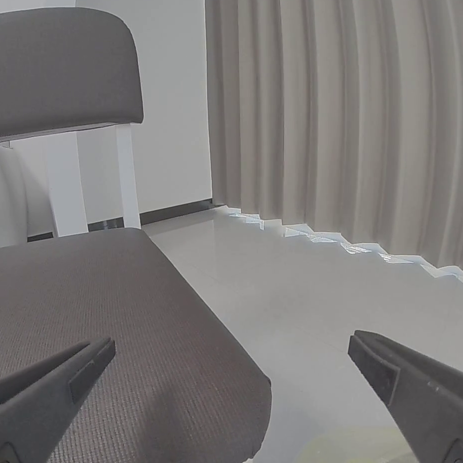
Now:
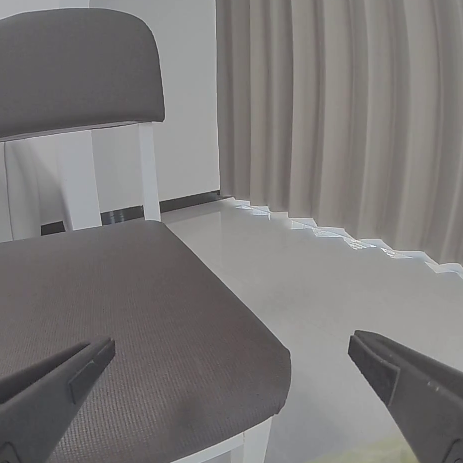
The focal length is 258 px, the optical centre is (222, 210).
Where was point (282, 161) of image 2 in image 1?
[273, 167]
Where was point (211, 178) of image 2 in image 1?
[204, 187]
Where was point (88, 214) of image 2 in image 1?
[73, 223]
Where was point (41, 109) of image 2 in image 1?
[15, 111]
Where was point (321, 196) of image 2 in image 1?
[316, 202]
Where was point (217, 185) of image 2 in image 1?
[210, 194]
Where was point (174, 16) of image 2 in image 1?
[163, 23]
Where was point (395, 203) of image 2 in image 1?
[389, 206]
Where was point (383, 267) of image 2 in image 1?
[380, 271]
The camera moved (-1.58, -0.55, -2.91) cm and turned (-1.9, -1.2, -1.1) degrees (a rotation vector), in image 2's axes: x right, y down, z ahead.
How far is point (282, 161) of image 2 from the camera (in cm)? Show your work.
In image 1: (273, 167)
Lens distortion: small
Corrected for the turn = (273, 167) rotated by (1.9, 1.2, 1.1) degrees = (280, 159)
Disparity in x = 280 - 282 = -2 px, too small to triangulate
Depth ≈ 164.0 cm
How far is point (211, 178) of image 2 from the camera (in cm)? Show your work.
In image 1: (204, 187)
Lens distortion: small
Corrected for the turn = (204, 187) rotated by (1.9, 1.2, 1.1) degrees = (210, 178)
Disparity in x = 210 - 211 = -1 px, too small to triangulate
Depth ≈ 212.8 cm
